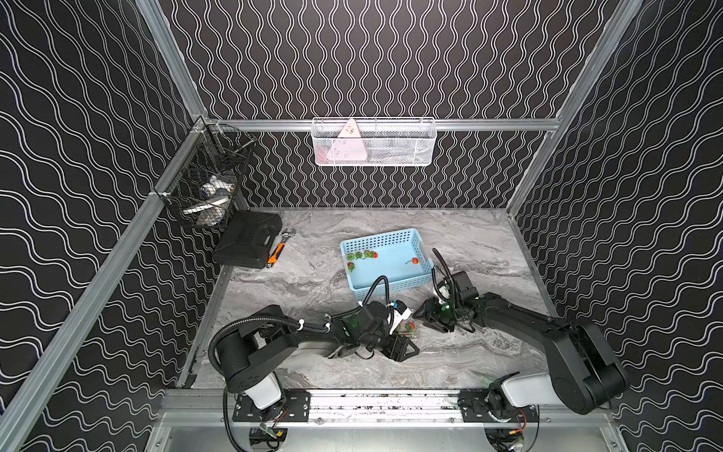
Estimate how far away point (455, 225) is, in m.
1.177
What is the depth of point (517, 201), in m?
1.202
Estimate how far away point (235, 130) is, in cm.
94.3
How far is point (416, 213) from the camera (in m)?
1.221
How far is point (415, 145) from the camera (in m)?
0.881
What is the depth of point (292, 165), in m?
1.110
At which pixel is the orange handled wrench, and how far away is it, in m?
(287, 233), 1.125 m
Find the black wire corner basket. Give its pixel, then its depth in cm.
(209, 168), 102.0 cm
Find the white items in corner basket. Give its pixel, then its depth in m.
(217, 193), 0.882 m
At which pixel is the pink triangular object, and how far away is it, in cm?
(349, 145), 87.5 cm
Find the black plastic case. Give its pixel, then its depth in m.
(247, 239), 1.051 m
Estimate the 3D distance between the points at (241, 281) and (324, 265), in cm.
29.8
